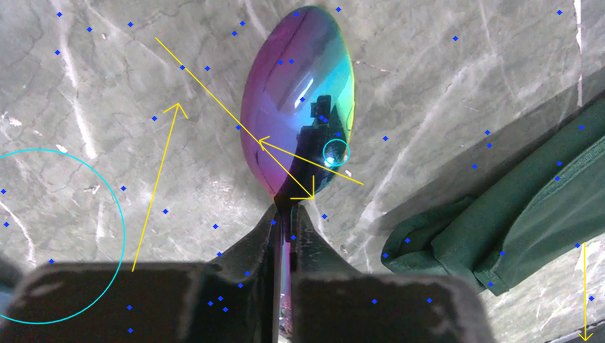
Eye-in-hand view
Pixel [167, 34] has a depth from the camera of 10.3 centimetres.
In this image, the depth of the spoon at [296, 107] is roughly 10.2 centimetres.
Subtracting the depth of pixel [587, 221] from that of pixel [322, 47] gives -6.4 centimetres.
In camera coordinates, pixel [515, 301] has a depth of 24.0 centimetres.
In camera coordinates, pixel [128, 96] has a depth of 11.2 centimetres.
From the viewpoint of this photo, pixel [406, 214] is 16.8 centimetres away.
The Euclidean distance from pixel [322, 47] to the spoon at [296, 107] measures 2.1 centimetres.
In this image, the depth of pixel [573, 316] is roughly 27.0 centimetres.
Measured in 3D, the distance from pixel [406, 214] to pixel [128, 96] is 14.2 centimetres.
